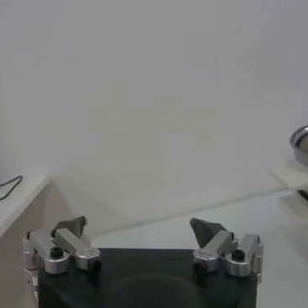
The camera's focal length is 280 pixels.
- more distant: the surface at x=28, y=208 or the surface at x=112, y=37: the surface at x=28, y=208
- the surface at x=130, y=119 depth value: 27.1 inches
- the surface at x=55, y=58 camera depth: 25.3 inches
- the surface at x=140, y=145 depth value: 27.7 inches
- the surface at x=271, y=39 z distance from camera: 26.0 inches
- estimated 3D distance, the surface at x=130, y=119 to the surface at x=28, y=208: 14.7 inches
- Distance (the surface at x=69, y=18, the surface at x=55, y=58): 3.7 inches
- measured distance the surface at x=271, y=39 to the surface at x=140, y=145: 15.5 inches
